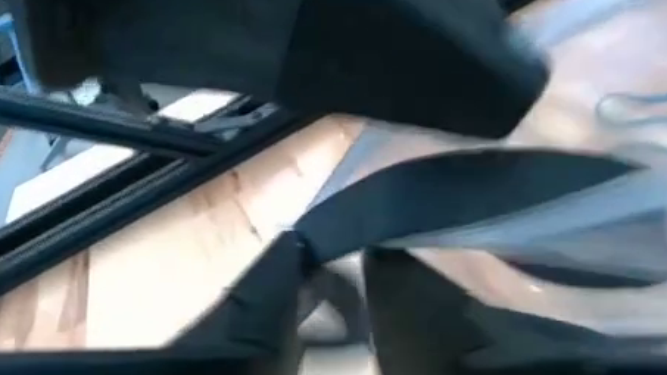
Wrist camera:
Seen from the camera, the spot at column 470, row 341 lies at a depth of 63 millimetres.
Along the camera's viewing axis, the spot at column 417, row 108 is 77 millimetres out.
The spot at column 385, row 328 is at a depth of 92 millimetres.
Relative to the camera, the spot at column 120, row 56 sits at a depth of 85 millimetres.
